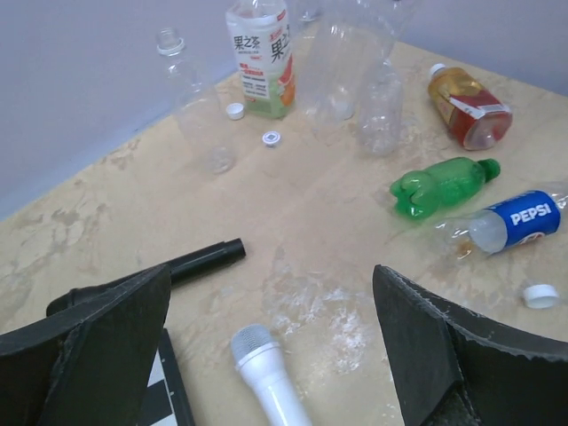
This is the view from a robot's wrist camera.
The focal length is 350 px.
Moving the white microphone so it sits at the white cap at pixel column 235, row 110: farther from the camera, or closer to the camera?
farther

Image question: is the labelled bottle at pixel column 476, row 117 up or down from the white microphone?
up

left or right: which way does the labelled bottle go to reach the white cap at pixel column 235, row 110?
left

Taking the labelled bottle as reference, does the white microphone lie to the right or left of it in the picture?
left

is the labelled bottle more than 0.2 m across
no

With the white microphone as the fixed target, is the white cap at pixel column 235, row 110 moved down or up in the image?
down

